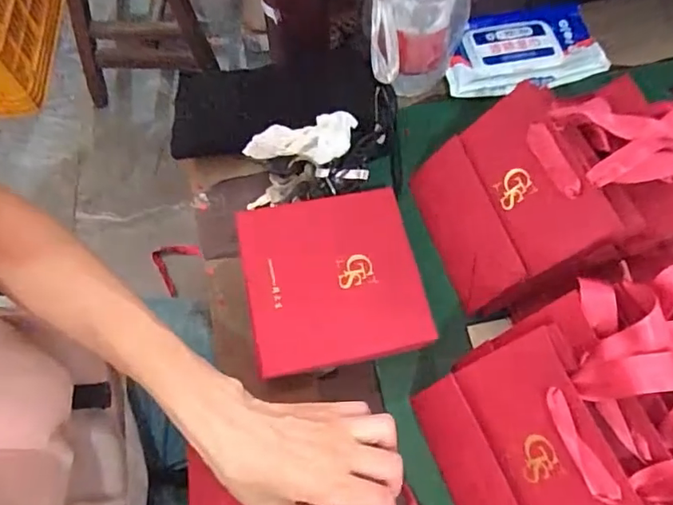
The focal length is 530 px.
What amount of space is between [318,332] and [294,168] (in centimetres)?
16.4

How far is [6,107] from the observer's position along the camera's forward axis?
108.6 cm

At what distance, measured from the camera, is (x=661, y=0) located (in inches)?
23.91

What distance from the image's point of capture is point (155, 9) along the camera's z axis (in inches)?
39.24

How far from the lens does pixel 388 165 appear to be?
1.584 feet

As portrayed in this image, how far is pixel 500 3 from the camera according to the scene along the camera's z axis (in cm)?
53.5

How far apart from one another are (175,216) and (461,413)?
2.507 ft

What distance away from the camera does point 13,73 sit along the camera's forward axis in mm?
1068

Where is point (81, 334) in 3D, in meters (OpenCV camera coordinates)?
(-0.173, 0.056, 0.358)

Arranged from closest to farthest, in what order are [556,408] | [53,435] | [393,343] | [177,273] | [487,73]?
[556,408] → [53,435] → [393,343] → [487,73] → [177,273]

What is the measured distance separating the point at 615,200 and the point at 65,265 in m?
0.394

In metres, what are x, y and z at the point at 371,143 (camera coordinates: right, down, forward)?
(0.032, -0.099, 0.479)

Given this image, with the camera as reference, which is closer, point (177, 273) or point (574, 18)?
point (574, 18)

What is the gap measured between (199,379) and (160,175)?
0.784 meters

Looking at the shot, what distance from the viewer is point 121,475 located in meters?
0.432

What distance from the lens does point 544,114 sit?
1.303ft

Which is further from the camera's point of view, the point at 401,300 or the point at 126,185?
the point at 126,185

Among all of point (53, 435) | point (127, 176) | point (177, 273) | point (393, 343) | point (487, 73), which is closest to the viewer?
point (53, 435)

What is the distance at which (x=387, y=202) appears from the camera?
0.447m

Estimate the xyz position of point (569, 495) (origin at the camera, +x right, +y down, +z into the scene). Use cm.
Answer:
(14.2, 14.8, 32.1)

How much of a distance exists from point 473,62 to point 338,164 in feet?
0.602

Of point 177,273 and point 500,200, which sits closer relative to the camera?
point 500,200

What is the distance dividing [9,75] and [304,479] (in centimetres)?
104.8
